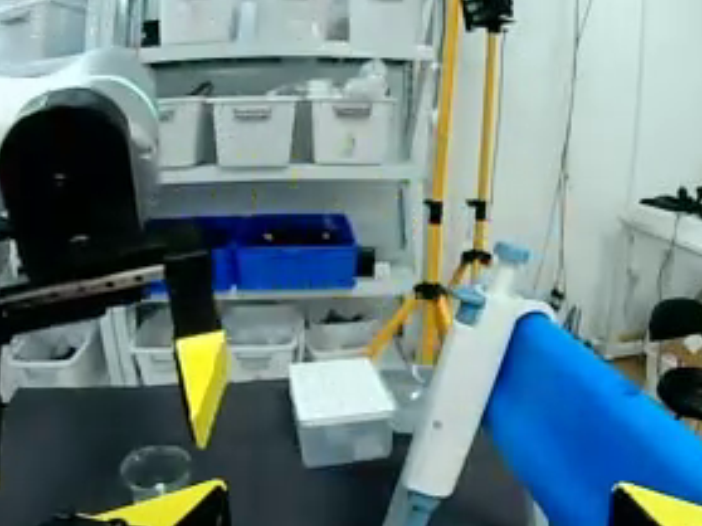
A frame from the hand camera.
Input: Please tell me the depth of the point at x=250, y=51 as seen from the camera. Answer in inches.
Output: 64.6 inches or so.
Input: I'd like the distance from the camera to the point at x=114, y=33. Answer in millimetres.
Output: 1587 millimetres, roughly.
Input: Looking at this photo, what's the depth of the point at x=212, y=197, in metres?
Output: The depth is 2.297 metres.
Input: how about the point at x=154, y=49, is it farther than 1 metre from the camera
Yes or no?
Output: yes
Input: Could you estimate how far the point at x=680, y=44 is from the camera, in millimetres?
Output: The point at x=680, y=44 sits about 2359 millimetres away.
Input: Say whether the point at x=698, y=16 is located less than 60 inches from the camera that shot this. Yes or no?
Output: no
